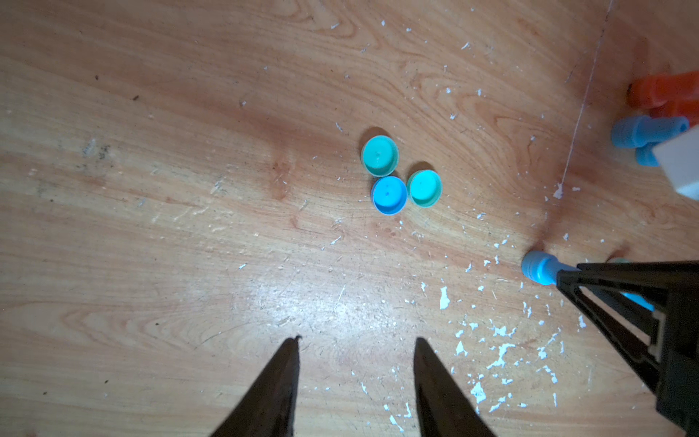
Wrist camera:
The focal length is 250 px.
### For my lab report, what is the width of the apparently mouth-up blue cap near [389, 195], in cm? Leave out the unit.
2.7

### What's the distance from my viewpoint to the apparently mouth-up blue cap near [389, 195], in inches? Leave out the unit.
7.2

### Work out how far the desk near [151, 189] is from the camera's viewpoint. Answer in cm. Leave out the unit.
14.9

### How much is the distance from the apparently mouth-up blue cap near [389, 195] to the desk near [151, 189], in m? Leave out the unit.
0.153

